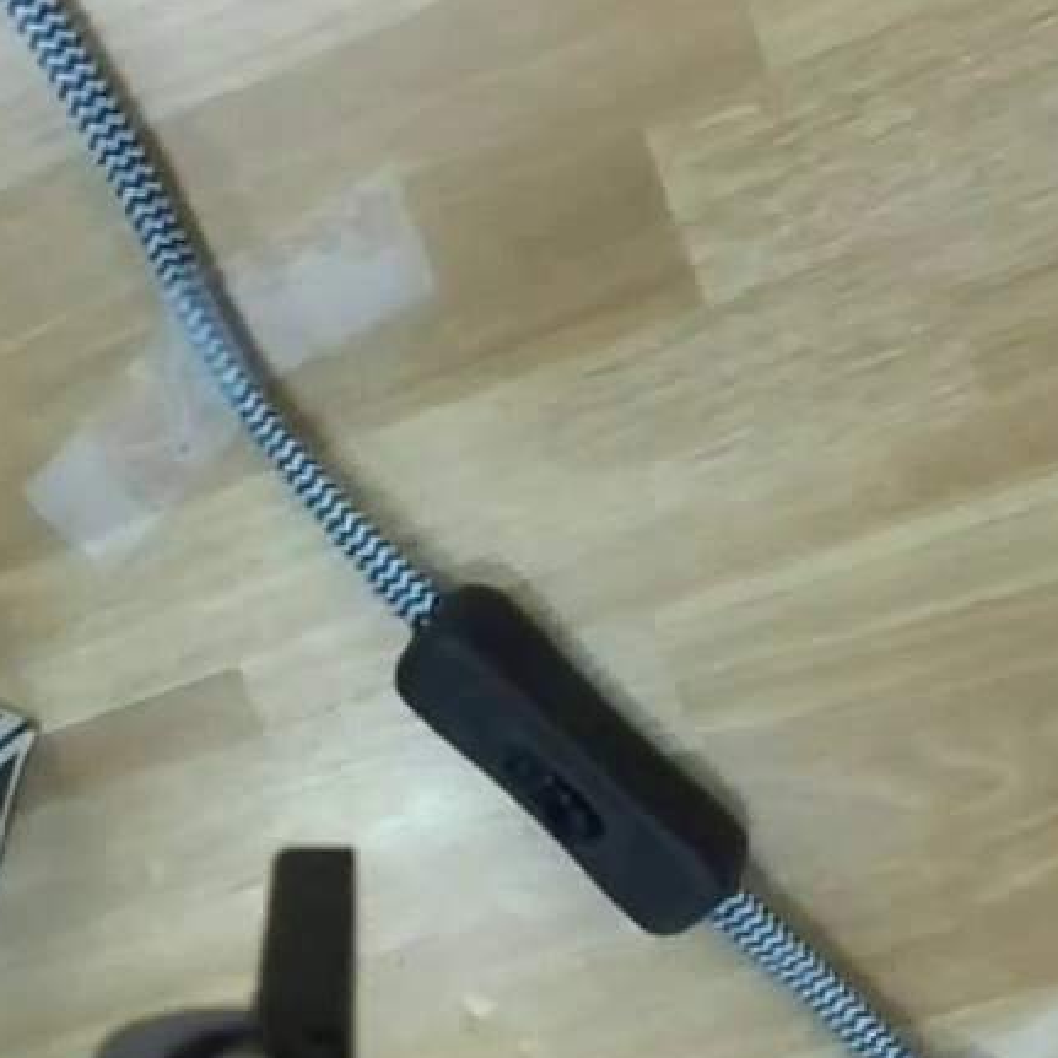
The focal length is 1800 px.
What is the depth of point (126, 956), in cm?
29.1
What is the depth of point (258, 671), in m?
0.28
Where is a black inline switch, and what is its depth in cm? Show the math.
Pixel: (654, 835)
Edge pixels: (427, 621), (718, 902)
Size in pixels = √((718 − 427)² + (902 − 621)²) = 405 px
Physical size ≈ 5.8 cm
Depth = focal length × physical size / size in pixels = 1800 × 5.8 / 405 = 25.8 cm
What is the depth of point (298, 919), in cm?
14.5
